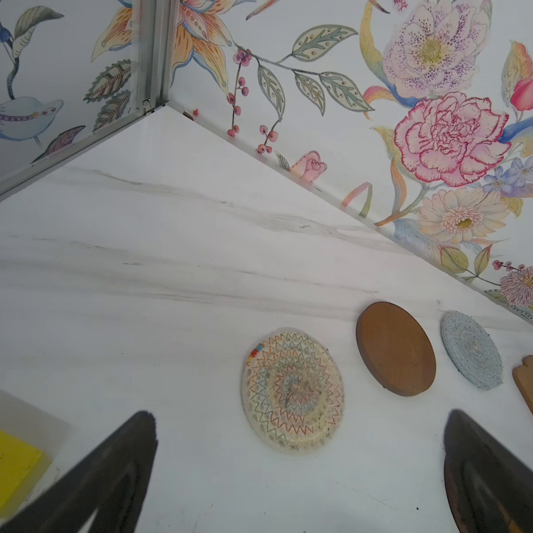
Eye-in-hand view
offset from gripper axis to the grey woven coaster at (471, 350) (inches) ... 9.4 right, 8.2 down
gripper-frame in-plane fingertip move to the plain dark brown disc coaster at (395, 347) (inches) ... 4.4 right, 6.3 down
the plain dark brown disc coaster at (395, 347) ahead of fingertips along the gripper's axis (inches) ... 8.3
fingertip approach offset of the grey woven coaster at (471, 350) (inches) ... 10.1
